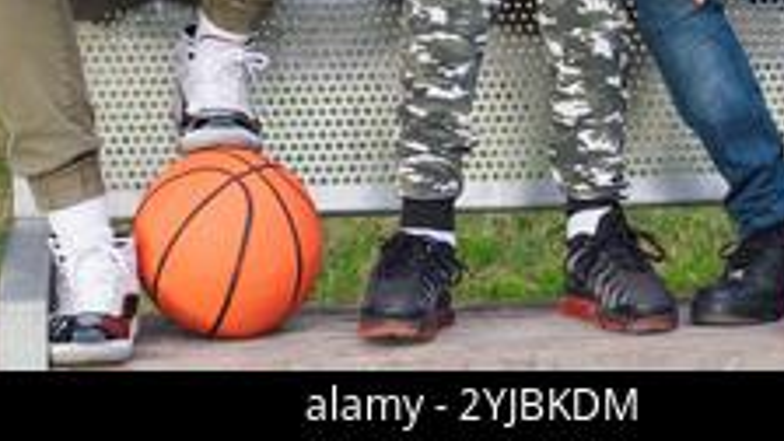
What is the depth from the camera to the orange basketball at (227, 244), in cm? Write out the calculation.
Edges: (132, 240), (324, 240)
Real size across the view ≈ 26.2 cm
Apparent size = 324 - 132 = 192 px
Focal length ≈ 3020 px
Distance from the camera = focal length · real size / apparent size = 3020 · 26.2 / 192 = 412.1 cm
